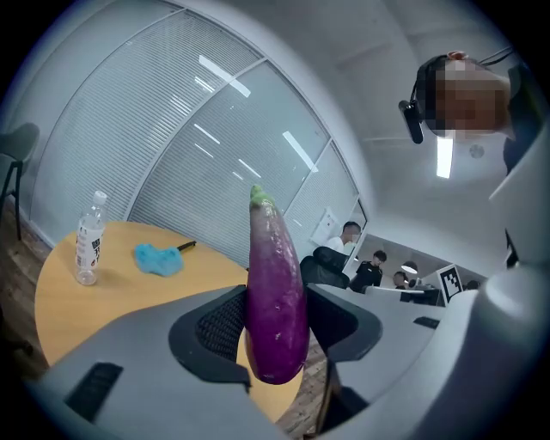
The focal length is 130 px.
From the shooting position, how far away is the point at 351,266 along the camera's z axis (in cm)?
268.2

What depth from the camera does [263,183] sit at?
107.5 cm

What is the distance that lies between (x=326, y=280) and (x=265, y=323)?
995 millimetres

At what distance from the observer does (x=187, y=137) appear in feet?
2.295

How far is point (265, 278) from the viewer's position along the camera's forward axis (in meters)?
0.087

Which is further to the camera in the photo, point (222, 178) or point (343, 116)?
point (343, 116)

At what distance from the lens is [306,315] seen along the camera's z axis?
0.259 ft

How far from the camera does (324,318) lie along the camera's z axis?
69 millimetres

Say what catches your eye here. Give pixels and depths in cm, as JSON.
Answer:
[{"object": "eggplant", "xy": [273, 276], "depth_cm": 8.7}]

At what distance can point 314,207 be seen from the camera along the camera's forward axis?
57.40 inches

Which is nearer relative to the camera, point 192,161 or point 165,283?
point 165,283

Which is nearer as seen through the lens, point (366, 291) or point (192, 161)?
point (366, 291)

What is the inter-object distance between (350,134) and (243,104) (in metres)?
1.599

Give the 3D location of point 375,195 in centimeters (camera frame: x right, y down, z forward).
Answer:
(220.5, -56.9, 237.2)

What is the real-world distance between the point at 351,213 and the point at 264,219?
2.235 m

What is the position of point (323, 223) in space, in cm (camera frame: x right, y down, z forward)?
(63.3, 1.8, 160.7)

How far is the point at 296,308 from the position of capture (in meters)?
0.077

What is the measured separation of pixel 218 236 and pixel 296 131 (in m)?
1.210
